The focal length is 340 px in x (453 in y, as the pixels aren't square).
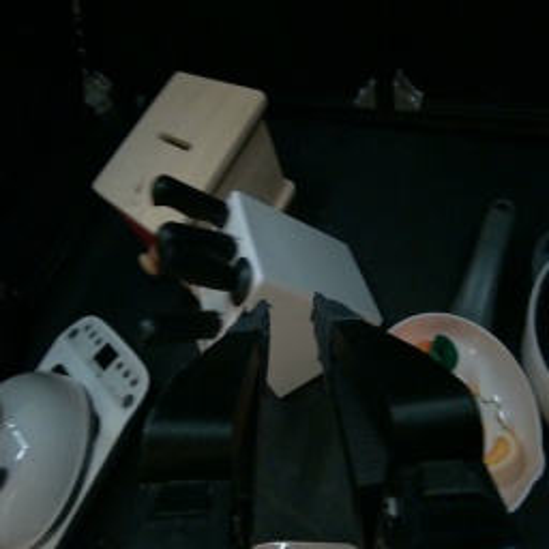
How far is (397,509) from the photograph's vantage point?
0.073m

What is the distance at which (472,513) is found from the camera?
0.211 ft

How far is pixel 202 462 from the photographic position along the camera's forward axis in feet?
0.230

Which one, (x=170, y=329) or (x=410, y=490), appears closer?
(x=410, y=490)

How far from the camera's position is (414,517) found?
6.5cm

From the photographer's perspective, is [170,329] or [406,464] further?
[170,329]

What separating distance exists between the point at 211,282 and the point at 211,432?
13.4cm

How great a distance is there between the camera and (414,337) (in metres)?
0.261

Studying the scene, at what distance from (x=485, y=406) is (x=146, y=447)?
0.244 m

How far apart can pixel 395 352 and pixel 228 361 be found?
0.151 feet

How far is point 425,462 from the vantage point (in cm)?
7.1

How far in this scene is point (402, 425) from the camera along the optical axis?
71 mm

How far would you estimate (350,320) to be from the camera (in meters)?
0.114

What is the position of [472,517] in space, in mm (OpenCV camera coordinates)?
(38, 35, 64)

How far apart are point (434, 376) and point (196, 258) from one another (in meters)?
0.144

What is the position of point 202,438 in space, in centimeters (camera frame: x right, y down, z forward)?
(-1.5, 2.6, 7.0)

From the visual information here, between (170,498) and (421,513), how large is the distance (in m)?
0.050

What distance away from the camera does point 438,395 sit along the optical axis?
7.4 cm

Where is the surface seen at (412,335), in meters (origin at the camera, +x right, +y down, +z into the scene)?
(0.106, 0.036, 0.260)
